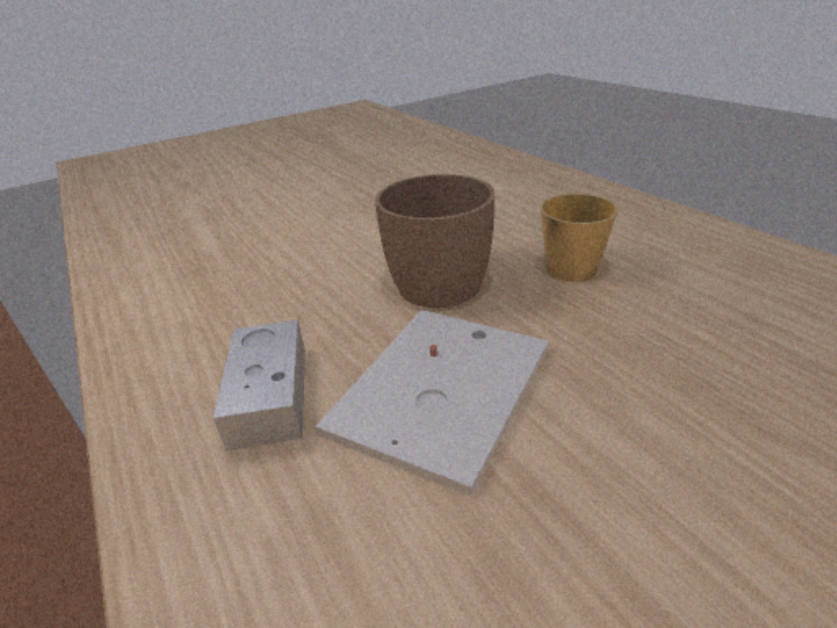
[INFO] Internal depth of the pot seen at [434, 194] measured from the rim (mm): 103 millimetres
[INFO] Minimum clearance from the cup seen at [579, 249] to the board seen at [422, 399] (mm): 127 millimetres
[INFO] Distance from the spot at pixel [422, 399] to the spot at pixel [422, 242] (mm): 158 millimetres
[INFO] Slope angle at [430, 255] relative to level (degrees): 86°
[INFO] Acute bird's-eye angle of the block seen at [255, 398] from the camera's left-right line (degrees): 81°
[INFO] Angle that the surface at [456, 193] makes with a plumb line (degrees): 1°
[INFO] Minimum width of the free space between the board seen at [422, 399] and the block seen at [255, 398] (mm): 12 millimetres
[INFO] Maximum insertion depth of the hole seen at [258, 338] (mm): 4 millimetres
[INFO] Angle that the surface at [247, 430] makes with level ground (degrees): 90°
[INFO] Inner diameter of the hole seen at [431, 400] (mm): 27 millimetres
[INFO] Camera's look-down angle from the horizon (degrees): 34°
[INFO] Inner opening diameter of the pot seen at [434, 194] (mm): 116 millimetres
